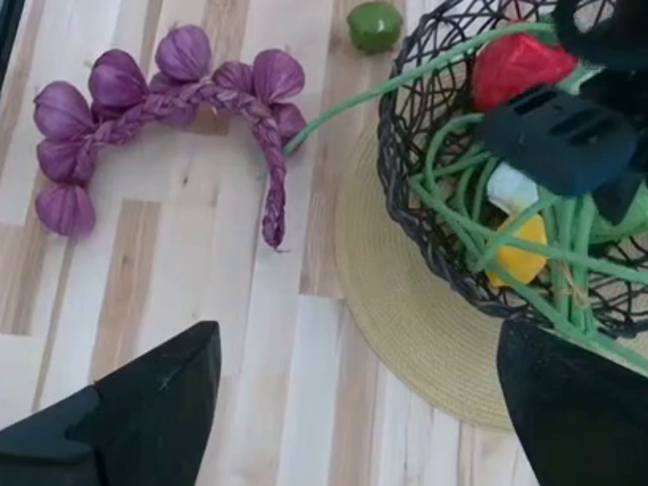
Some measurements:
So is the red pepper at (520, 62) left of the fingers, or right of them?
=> My answer: right.
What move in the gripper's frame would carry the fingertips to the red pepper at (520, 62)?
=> Go 16.5 cm to the right, 5.6 cm up and 36.3 cm forward.
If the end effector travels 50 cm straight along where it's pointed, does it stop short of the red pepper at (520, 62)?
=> no
